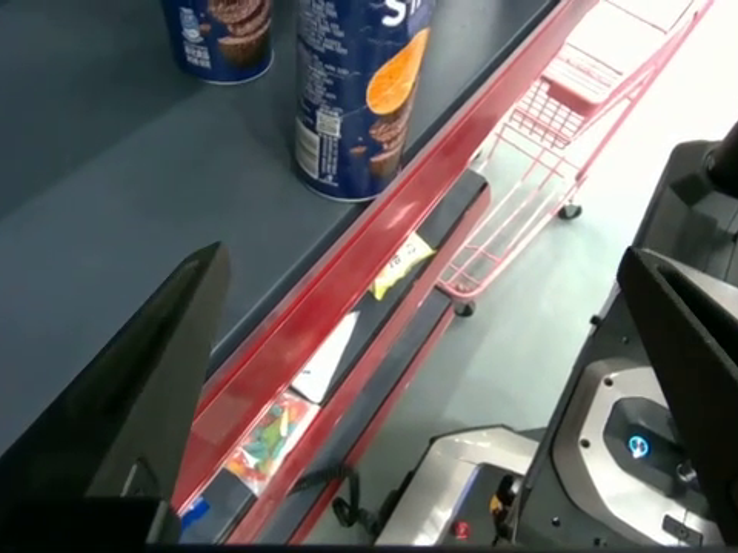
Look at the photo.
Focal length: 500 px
Taking depth into account, the spot at (x=586, y=524) and the spot at (x=686, y=304) are 31.4 cm apart.
Taking depth into account, the spot at (x=122, y=289) and the spot at (x=523, y=269) are 135.2 cm apart.
Taking depth into account, the spot at (x=471, y=139) and the spot at (x=588, y=261) are 130.9 cm apart.
The camera sees the spot at (x=523, y=269) at a depth of 147.9 cm.
The spot at (x=588, y=261) has a depth from the camera of 153.9 cm.
Between the spot at (x=686, y=304) and the spot at (x=586, y=524), the greater distance from the camera belongs to the spot at (x=586, y=524).
